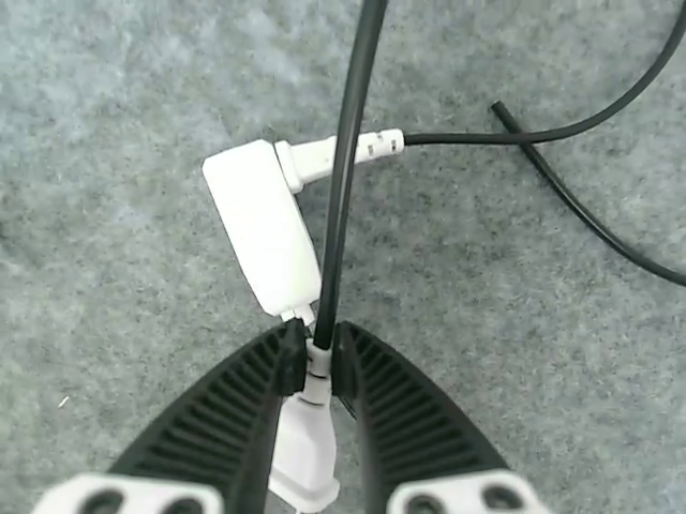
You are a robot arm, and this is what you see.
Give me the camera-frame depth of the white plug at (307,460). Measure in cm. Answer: 13.2 centimeters
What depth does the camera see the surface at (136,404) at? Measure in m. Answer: 0.166 meters
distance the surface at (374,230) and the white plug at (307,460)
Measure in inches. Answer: 3.0 inches
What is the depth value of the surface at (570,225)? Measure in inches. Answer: 6.7 inches
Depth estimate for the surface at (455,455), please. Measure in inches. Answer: 3.3 inches
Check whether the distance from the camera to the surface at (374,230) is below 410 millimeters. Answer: yes
